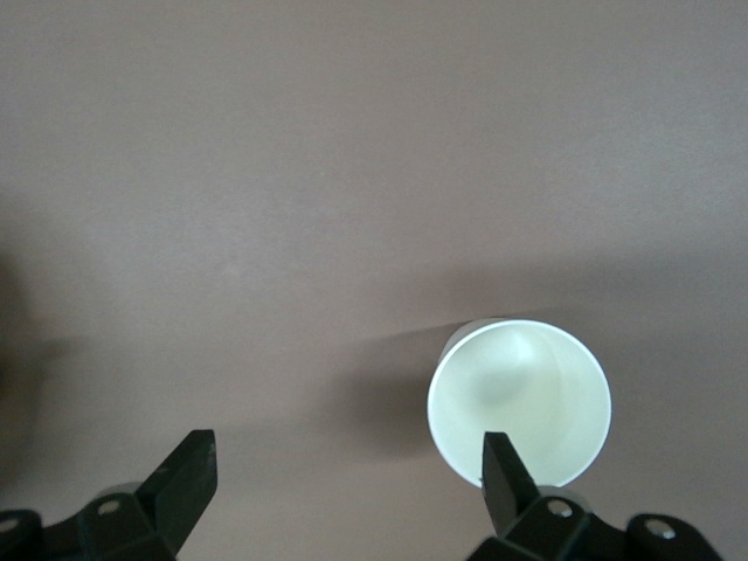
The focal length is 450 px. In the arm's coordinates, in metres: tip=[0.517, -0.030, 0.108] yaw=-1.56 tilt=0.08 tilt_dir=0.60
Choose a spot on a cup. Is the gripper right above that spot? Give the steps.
Cup: at (520, 403)
Going straight down, the gripper lands at: (370, 382)
Offset right in the image: about 0.090 m
Offset up in the image: about -0.012 m
Image right, in the arm's axes = (cos(yaw), sin(yaw)) = (cos(-1.56), sin(-1.56)) = (0.011, -1.000)
Image up, in the arm's axes = (-sin(yaw), cos(yaw)) = (1.000, 0.011)
Move = offset right * image right + offset up * image up = 0.090 * (0.011, -1.000) + (-0.012) * (1.000, 0.011) = (-0.011, -0.090) m
Target = tip + move = (0.517, -0.030) + (-0.011, -0.090) = (0.506, -0.120) m
Distance to move = sqrt((-0.011)^2 + (-0.090)^2) = 0.091 m
Lined up (within 0.02 m)? 0.091 >= 0.02, so no
